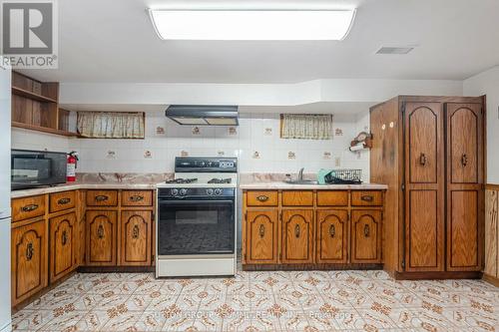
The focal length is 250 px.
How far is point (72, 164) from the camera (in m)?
2.998
